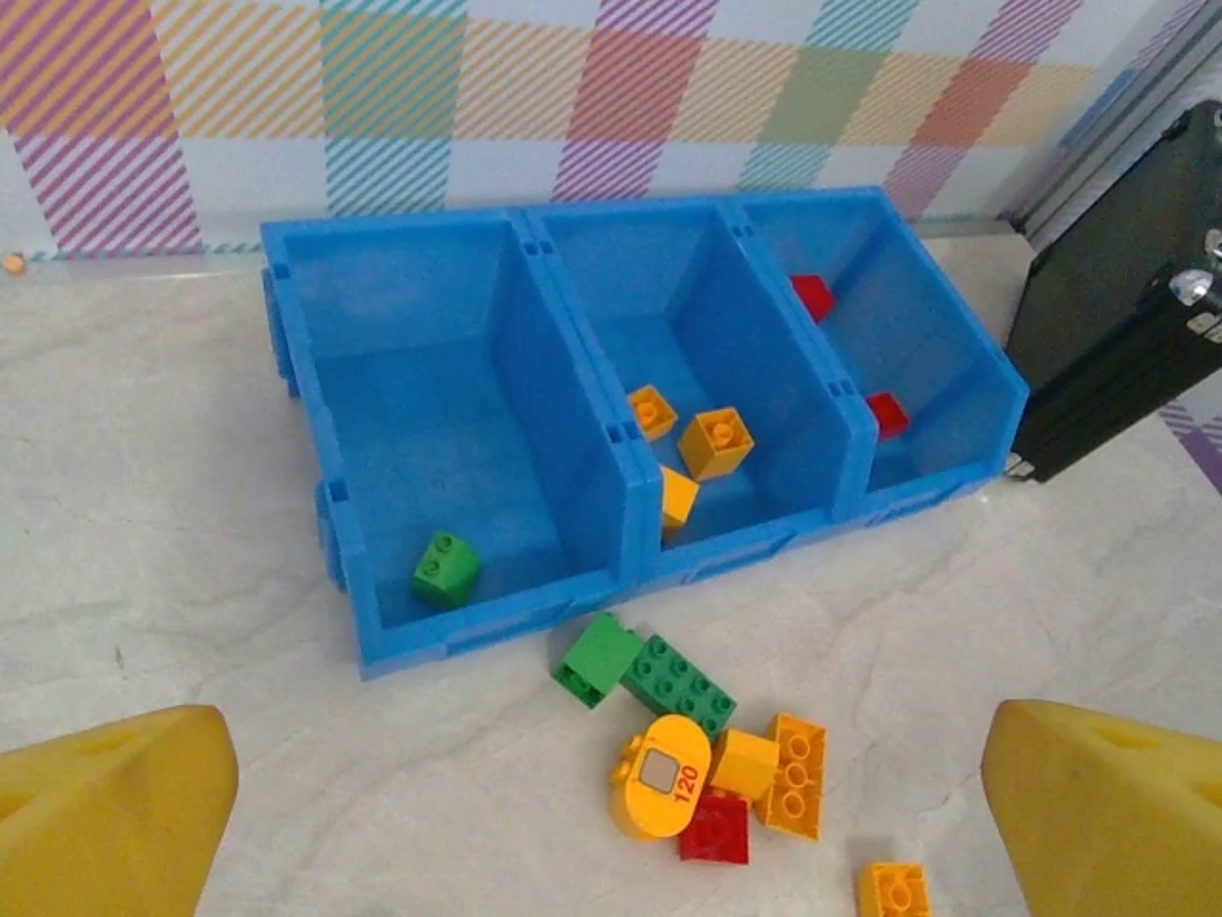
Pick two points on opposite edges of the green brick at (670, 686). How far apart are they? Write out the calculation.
True size ≈ 6.2 cm
Edge pixels: (636, 657), (720, 729)
Size in the image = √((720 - 636)² + (729 - 657)²) = 111 px
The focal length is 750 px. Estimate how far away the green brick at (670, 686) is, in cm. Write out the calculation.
Depth = focal length · true size / size in the image = 750 · 6.2 / 111 = 41.9 cm
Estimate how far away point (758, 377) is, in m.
0.514
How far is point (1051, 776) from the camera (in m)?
0.080
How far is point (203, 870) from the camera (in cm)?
8.9
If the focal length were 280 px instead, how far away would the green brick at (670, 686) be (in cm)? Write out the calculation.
Depth = focal length · true size / size in the image = 280 · 6.2 / 111 = 15.6 cm
